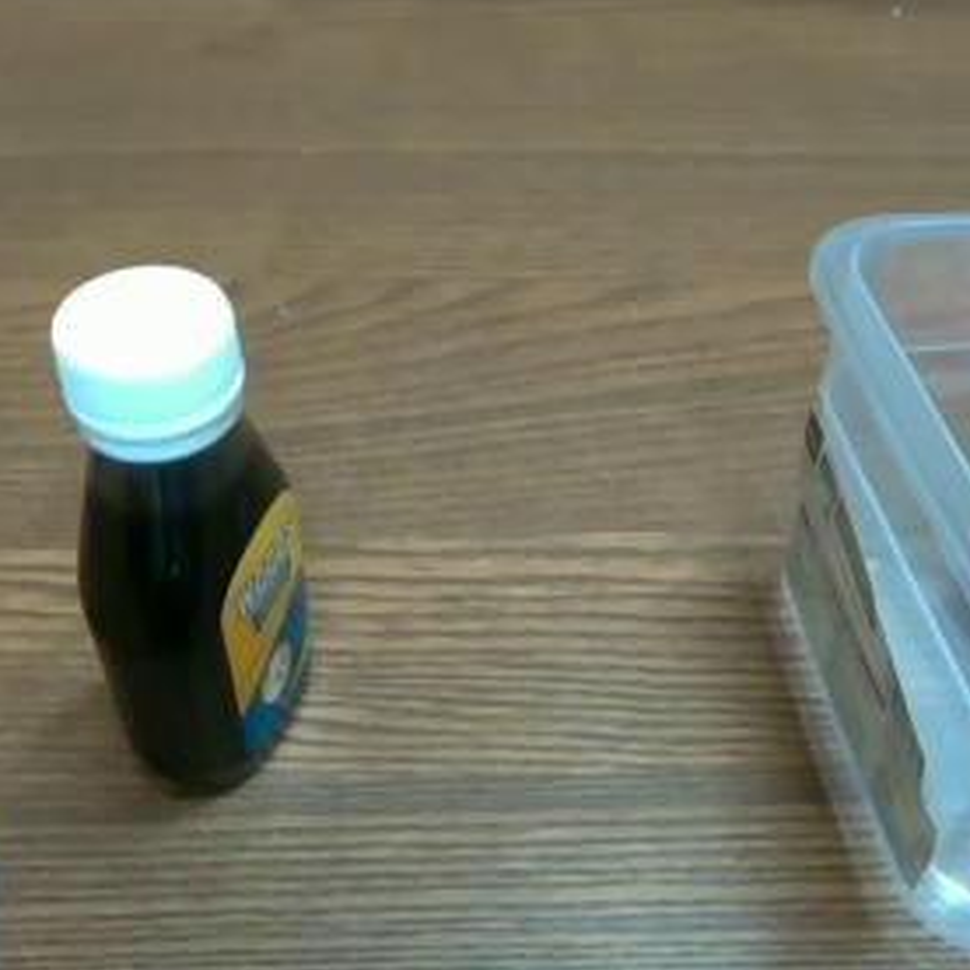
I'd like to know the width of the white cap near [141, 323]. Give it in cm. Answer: 2.8
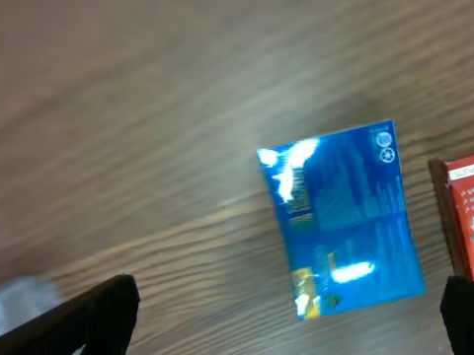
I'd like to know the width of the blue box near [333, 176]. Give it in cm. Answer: 7.5
